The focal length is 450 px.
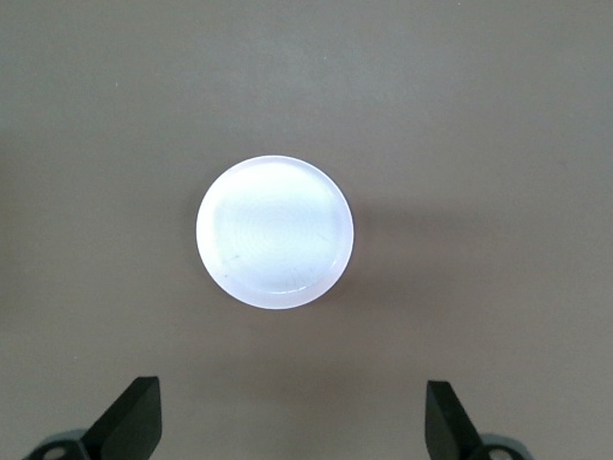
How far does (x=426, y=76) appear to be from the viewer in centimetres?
51.1

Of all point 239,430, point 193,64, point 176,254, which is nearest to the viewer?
point 193,64

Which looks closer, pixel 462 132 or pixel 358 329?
pixel 462 132

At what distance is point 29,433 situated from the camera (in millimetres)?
624

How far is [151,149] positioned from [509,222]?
1.440ft

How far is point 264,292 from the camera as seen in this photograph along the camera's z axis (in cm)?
56.3

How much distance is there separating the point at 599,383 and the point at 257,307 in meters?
0.458

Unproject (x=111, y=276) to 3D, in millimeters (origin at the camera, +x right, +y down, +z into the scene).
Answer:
(-243, 58, 575)

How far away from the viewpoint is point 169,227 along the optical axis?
56.0 cm

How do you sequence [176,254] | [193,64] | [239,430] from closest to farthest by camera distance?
[193,64], [176,254], [239,430]

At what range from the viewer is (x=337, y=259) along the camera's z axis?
21.65 inches

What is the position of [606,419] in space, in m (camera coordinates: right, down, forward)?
(0.400, 0.253, 0.582)

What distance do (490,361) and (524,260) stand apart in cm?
13.9

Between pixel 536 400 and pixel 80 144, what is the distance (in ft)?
2.163

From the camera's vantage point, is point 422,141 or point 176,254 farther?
point 176,254

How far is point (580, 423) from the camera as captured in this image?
585 millimetres

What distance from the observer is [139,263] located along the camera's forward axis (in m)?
0.570

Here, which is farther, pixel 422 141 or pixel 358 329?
pixel 358 329

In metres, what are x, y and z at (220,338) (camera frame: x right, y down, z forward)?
(-0.110, 0.139, 0.586)

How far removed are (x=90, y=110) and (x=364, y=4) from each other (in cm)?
33.8

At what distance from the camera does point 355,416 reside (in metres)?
0.599

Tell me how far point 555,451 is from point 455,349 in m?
0.205

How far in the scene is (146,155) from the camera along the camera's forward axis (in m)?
0.543
